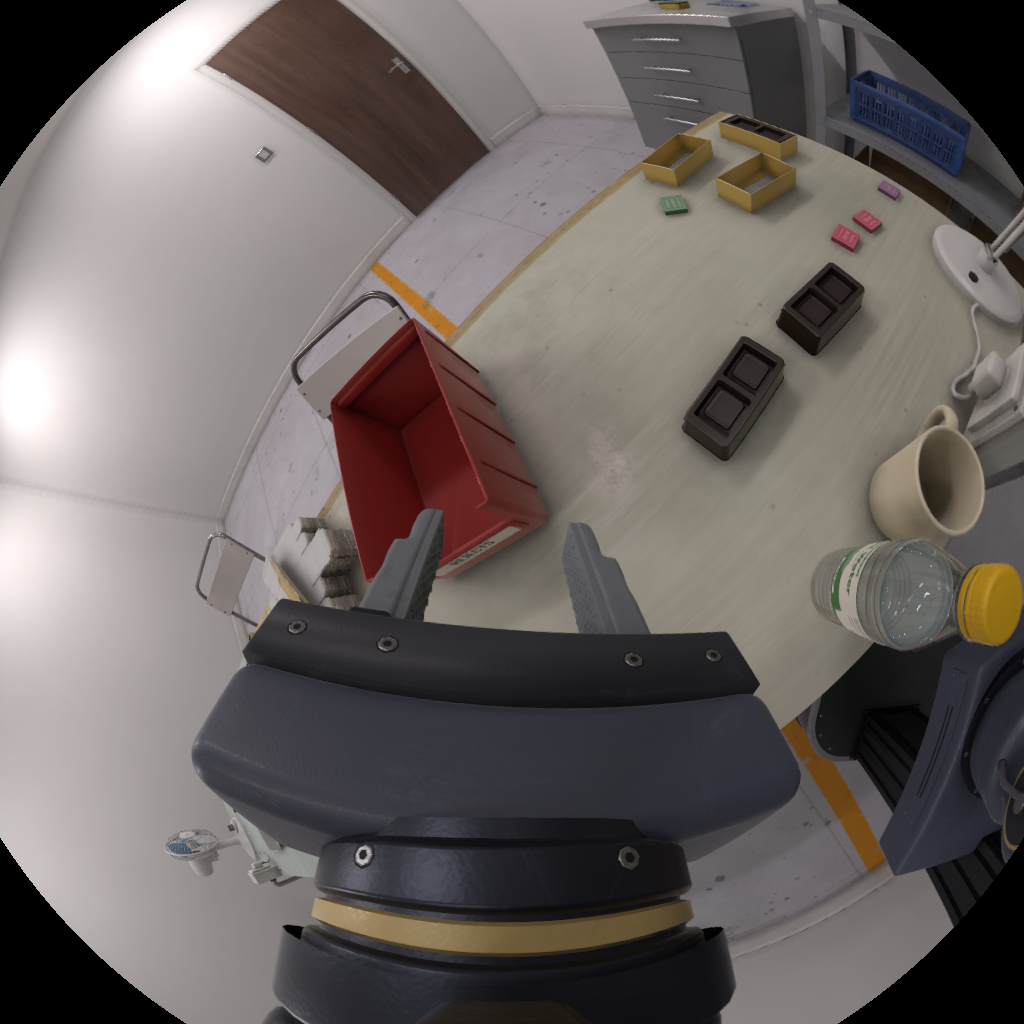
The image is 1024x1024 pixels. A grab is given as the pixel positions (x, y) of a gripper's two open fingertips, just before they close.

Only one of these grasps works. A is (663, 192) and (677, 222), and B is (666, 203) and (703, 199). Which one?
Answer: A

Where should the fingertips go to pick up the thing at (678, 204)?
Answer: [[654, 209], [692, 204]]

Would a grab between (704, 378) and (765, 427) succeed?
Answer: Yes

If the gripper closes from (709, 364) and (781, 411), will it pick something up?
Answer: Yes

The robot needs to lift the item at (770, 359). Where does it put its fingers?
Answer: [[704, 379], [766, 423]]

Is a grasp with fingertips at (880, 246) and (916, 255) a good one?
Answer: No

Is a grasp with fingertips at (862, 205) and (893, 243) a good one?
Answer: No

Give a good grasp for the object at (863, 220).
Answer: [[852, 210], [881, 238]]

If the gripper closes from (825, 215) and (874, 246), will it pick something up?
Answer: No

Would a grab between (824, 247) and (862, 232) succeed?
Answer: Yes

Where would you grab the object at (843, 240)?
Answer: [[827, 229], [863, 249]]

